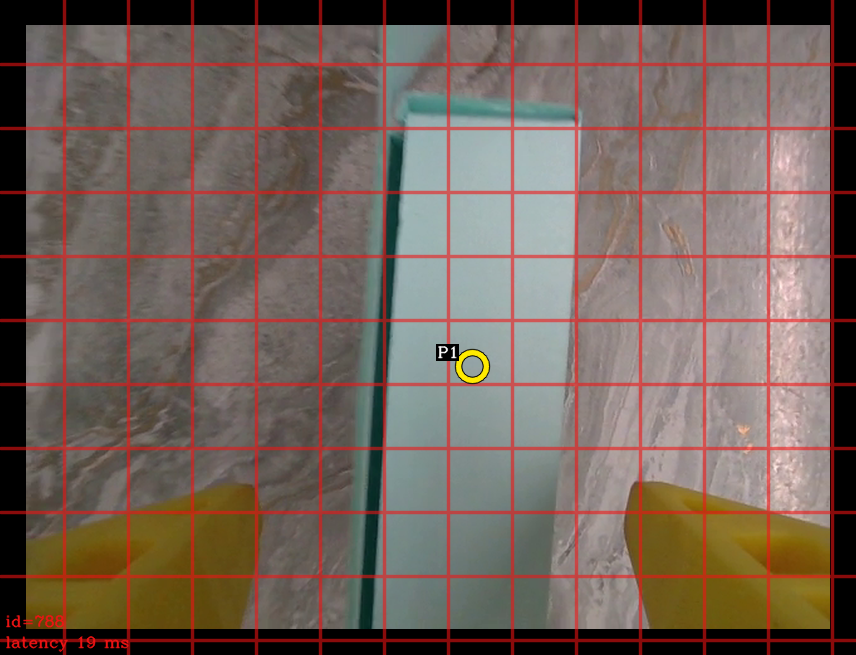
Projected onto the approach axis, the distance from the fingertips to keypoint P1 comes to twenty-four millimetres.
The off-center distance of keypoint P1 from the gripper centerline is seven millimetres to the right.
